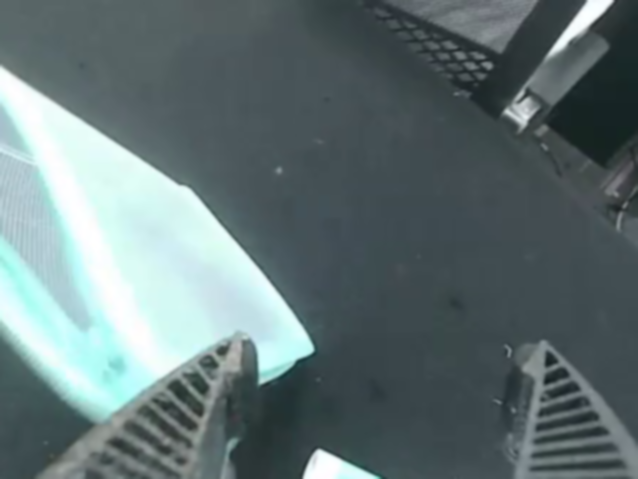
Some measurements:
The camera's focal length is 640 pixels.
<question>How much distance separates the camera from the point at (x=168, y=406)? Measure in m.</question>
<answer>About 0.110 metres</answer>
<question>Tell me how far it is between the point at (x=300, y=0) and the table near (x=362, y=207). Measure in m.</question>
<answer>About 0.187 metres</answer>
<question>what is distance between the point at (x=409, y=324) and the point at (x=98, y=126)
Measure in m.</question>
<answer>About 0.216 metres</answer>
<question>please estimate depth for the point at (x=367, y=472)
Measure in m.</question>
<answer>About 0.319 metres</answer>
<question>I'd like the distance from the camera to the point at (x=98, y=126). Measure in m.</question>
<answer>About 0.386 metres</answer>
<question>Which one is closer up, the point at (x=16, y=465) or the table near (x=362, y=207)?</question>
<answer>The point at (x=16, y=465)</answer>
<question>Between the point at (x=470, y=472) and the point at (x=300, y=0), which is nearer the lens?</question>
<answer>The point at (x=470, y=472)</answer>
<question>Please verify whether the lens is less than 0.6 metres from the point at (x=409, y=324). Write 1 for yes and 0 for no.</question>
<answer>1</answer>
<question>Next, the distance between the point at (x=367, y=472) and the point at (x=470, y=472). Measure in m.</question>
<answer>About 0.058 metres</answer>
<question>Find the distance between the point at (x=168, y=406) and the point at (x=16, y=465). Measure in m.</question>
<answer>About 0.210 metres</answer>
